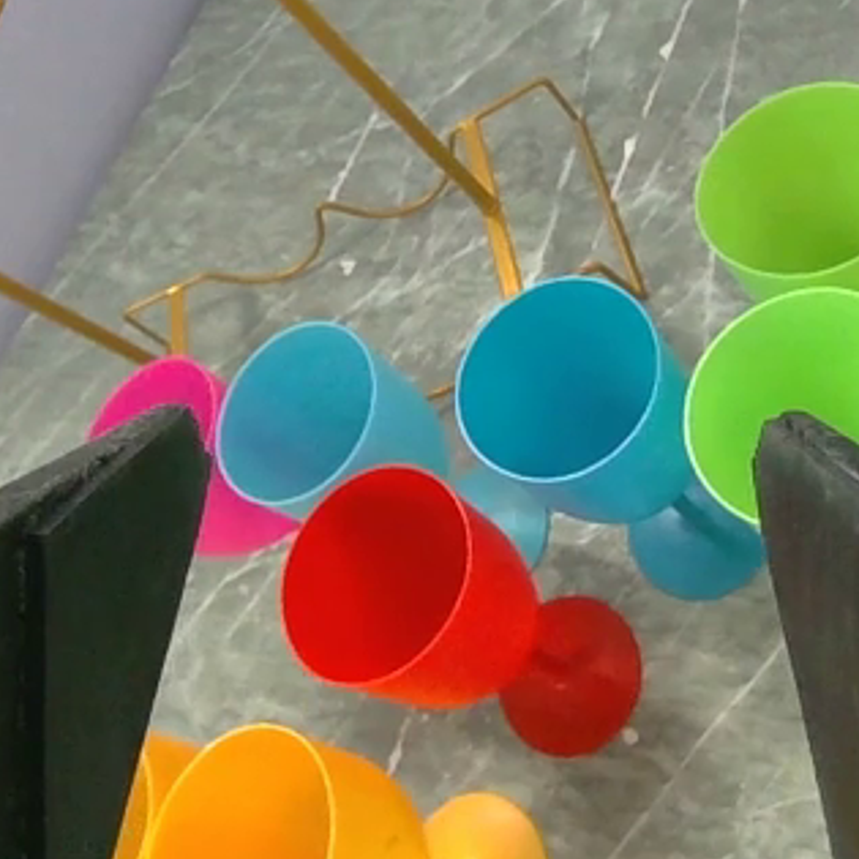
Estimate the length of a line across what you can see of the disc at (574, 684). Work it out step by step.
Real size: about 7.2 cm
Endpoints: (543, 752), (610, 609)
Size in the image = sqrt((610 - 543)^2 + (752 - 609)^2) = 158 px
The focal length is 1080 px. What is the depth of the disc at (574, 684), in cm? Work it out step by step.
Depth = focal length * real size / size in the image = 1080 * 7.2 / 158 = 49.2 cm
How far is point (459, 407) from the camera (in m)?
0.41
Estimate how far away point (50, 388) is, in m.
0.82
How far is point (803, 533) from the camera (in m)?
0.12
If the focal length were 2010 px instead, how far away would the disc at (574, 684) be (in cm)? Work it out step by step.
Depth = focal length * real size / size in the image = 2010 * 7.2 / 158 = 91.6 cm
